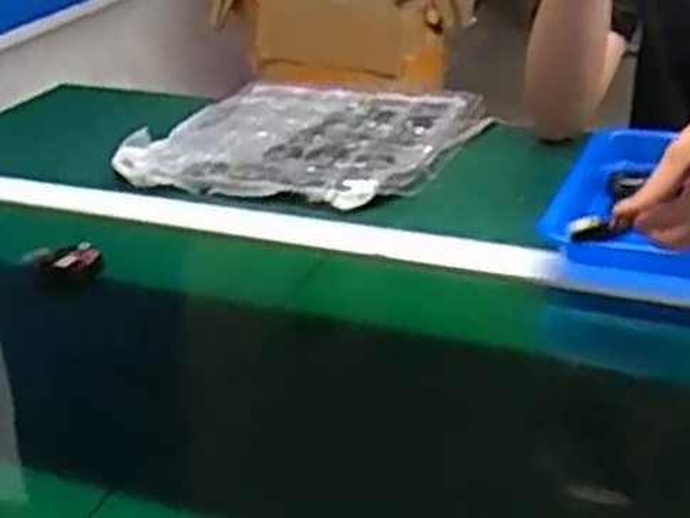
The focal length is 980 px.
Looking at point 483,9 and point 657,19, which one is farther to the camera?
point 483,9

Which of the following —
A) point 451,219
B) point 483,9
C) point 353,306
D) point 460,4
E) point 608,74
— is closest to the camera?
point 353,306

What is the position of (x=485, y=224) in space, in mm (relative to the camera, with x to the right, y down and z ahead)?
(114, -28, 795)

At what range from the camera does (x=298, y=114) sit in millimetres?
973

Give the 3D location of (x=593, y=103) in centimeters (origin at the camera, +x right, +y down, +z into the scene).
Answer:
(22.9, -14.3, 90.4)

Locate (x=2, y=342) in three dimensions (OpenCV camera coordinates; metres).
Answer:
(-0.336, 0.082, 0.957)

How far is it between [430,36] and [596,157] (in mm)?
1253

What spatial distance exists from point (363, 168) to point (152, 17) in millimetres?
1290

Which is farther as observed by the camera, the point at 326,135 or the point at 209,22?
the point at 209,22

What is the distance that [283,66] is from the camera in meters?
1.957

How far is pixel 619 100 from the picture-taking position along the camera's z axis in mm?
1025

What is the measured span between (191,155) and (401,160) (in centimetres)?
19.1

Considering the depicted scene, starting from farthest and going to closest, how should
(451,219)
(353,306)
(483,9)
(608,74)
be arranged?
(483,9) > (608,74) > (451,219) > (353,306)

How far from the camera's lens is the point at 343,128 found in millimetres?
948

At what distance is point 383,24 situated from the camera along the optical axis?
1.974 metres

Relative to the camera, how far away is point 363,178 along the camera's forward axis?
82.4 centimetres

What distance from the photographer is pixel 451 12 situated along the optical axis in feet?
6.520

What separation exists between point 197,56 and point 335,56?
292 millimetres

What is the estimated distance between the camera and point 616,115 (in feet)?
3.398

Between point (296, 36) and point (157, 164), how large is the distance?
3.851 ft

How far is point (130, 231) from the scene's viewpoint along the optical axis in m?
0.818

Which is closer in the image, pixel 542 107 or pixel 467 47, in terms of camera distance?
pixel 542 107

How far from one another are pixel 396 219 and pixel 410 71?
129.0 cm
